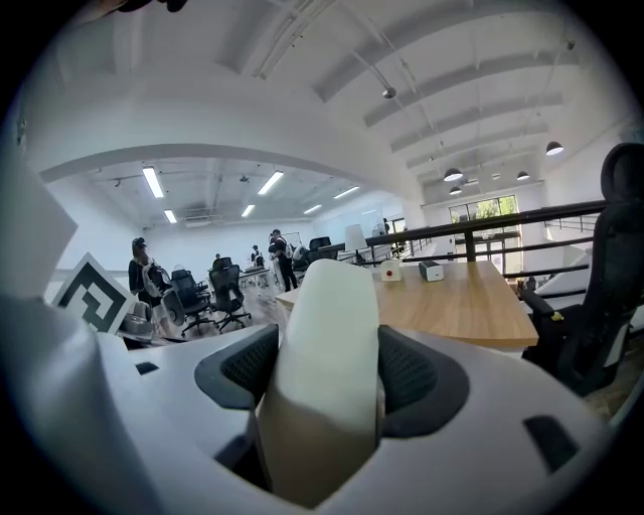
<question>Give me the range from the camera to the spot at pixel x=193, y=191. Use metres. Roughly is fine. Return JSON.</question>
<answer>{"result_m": 3.7}</answer>
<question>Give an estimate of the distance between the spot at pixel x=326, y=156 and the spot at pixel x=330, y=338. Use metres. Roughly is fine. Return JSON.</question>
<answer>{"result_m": 2.5}</answer>
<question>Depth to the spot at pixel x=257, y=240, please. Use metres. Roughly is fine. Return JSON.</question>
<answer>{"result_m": 5.9}</answer>
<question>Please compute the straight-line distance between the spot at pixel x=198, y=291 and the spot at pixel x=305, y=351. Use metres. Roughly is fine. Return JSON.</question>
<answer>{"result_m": 3.7}</answer>
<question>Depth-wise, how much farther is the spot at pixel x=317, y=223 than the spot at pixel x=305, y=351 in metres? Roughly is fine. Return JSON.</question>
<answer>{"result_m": 6.2}</answer>
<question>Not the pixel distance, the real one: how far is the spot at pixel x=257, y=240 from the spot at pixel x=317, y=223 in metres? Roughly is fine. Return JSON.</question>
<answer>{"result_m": 2.6}</answer>
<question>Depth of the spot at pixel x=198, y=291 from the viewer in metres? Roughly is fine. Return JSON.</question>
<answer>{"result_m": 2.6}</answer>
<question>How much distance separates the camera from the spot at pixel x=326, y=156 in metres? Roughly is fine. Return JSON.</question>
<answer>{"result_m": 2.1}</answer>
